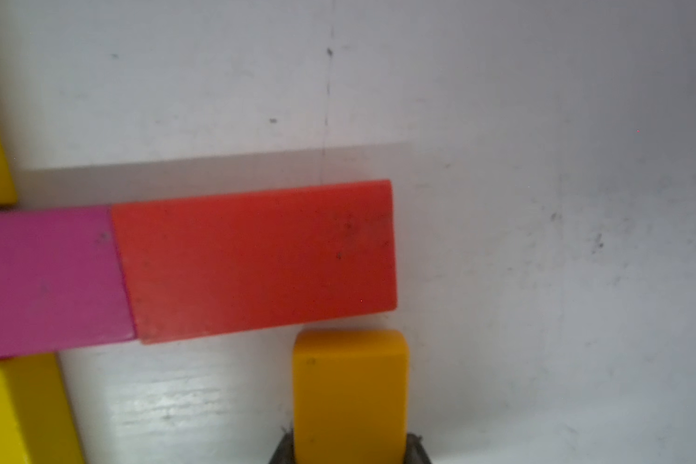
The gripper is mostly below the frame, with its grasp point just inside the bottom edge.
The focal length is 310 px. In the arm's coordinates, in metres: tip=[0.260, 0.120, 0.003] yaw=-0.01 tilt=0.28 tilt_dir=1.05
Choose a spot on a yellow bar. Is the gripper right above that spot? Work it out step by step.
Yellow bar: pixel (350, 366)
Spot straight below the gripper: (358, 455)
Offset right in the picture: about -0.004 m
Offset up in the picture: about 0.034 m
Picture right, in the arm's axes = (cos(yaw), sin(yaw)) = (cos(-0.01), sin(-0.01)) = (1.000, -0.010)
Picture up, in the arm's axes = (-sin(yaw), cos(yaw)) = (0.010, 1.000)
Move = offset right * picture right + offset up * picture up = -0.004 * (1.000, -0.010) + 0.034 * (0.010, 1.000) = (-0.004, 0.034) m
New position = tip + move = (0.260, 0.120) + (-0.004, 0.034) = (0.256, 0.154) m
Distance to move = sqrt((-0.004)^2 + 0.034^2) = 0.034 m
Lined up (within 0.02 m)? 0.034 >= 0.02, so no
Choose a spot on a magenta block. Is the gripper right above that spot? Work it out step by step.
Magenta block: pixel (8, 282)
Spot straight below the gripper: (358, 455)
Offset right in the picture: about -0.070 m
Offset up in the picture: about 0.055 m
Picture right, in the arm's axes = (cos(yaw), sin(yaw)) = (cos(-0.01), sin(-0.01)) = (1.000, -0.010)
Picture up, in the arm's axes = (-sin(yaw), cos(yaw)) = (0.010, 1.000)
Move = offset right * picture right + offset up * picture up = -0.070 * (1.000, -0.010) + 0.055 * (0.010, 1.000) = (-0.069, 0.056) m
New position = tip + move = (0.260, 0.120) + (-0.069, 0.056) = (0.191, 0.176) m
Distance to move = sqrt((-0.069)^2 + 0.056^2) = 0.089 m
Lined up (within 0.02 m)? 0.089 >= 0.02, so no
